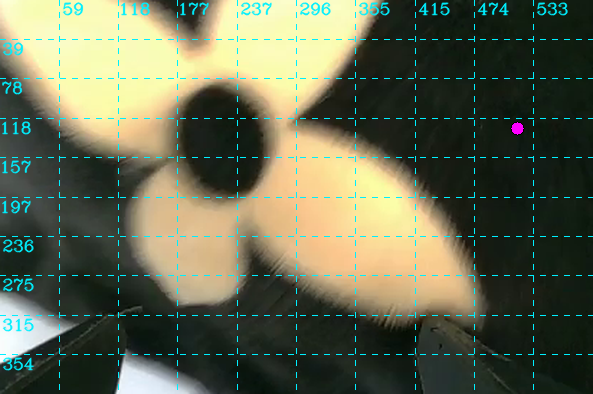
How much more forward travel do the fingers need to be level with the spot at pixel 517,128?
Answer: 3 centimeters
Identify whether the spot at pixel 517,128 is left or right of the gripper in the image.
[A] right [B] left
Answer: A
